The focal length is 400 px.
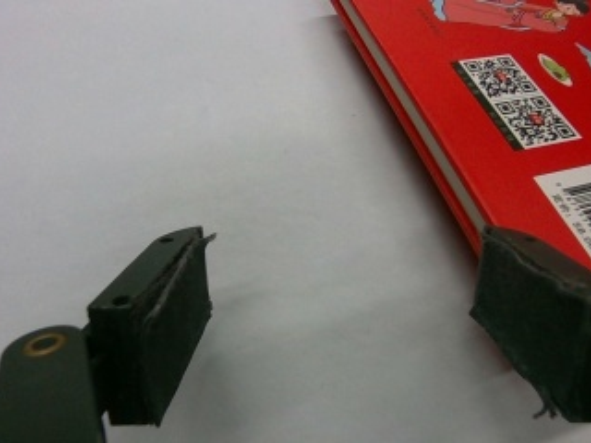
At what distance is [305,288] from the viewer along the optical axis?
120 mm

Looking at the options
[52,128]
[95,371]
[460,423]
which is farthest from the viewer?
[52,128]

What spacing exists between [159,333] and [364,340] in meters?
0.063

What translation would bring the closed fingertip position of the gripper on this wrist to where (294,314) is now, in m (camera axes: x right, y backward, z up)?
(-0.015, -0.002, -0.019)

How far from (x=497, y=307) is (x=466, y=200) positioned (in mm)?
40

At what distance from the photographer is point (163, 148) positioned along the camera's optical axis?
14.3 centimetres

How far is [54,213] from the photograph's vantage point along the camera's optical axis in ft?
0.417

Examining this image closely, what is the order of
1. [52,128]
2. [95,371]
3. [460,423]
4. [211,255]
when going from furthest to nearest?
[52,128] > [211,255] > [460,423] > [95,371]

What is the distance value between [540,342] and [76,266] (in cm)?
11.8

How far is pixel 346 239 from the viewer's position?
0.129 meters

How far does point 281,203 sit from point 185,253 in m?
0.057

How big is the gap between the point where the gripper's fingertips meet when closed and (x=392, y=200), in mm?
35

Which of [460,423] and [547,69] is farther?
[547,69]

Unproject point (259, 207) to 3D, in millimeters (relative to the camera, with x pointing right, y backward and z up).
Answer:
(-12, -133, 5)

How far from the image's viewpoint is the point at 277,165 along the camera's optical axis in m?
0.143

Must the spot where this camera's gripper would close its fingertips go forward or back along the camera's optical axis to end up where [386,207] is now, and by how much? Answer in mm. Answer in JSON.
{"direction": "forward", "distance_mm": 23}

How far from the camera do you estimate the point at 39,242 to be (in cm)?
12.2

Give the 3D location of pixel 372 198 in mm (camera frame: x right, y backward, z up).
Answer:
(27, -138, 8)

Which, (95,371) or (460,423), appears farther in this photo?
(460,423)

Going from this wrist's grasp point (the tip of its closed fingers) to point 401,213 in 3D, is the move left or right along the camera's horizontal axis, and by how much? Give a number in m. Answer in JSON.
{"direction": "right", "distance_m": 0.022}

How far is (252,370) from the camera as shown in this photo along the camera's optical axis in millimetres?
107

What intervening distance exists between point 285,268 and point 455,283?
0.053 meters

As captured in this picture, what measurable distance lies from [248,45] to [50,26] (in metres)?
0.082

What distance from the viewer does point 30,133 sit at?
142 mm

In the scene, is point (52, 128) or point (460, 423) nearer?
point (460, 423)

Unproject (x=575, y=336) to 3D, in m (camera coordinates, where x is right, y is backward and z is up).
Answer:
(0.045, -0.062, -0.019)

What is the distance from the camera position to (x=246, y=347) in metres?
0.110
